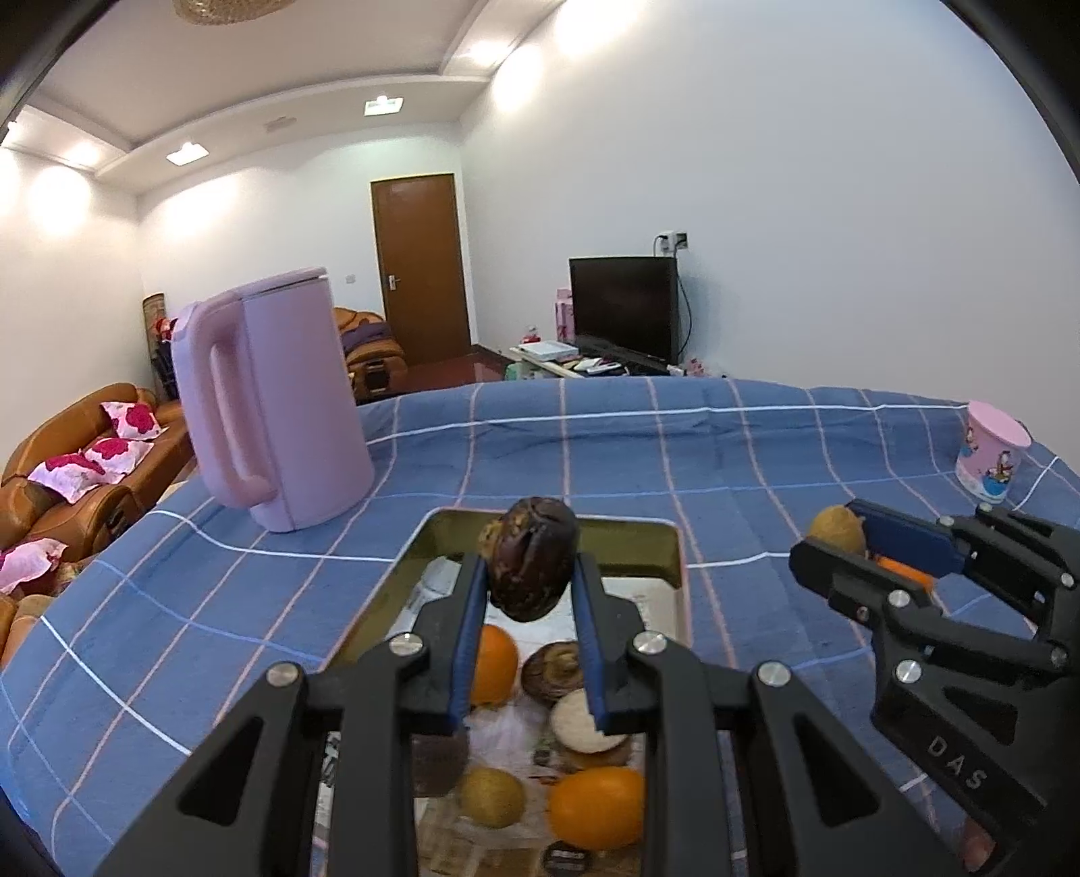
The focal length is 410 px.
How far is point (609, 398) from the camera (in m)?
0.393
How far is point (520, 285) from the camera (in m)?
3.001
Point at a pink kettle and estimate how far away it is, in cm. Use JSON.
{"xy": [271, 418], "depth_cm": 28.0}
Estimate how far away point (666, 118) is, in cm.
121.6
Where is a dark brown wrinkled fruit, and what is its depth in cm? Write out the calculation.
Pixel: (530, 546)
Opposite edges: (519, 501), (546, 614)
Span in the image = sqrt((546 - 519)^2 + (614 - 501)^2) = 116 px
Physical span ≈ 3.3 cm
Distance from the camera = focal length * physical span / span in the image = 410 * 3.3 / 116 = 11.7 cm
